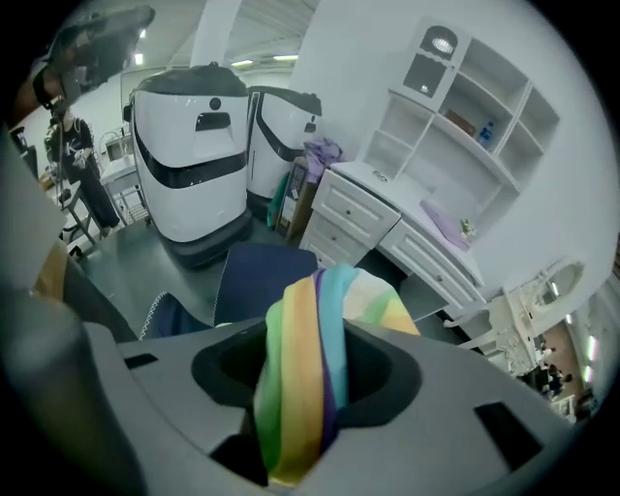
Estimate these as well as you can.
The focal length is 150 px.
Looking at this photo, is point (365, 208) farther from the camera than point (402, 270)? (Y/N)
Answer: N
distance from camera to point (207, 137) (mm)?
Answer: around 500 millimetres
Please determine how far apart point (207, 137) and point (270, 133) are. Give it in mm.
Answer: around 565 millimetres
How much further from the camera does point (391, 263) appear to be than point (270, 133) (mm)?
Answer: around 614 millimetres
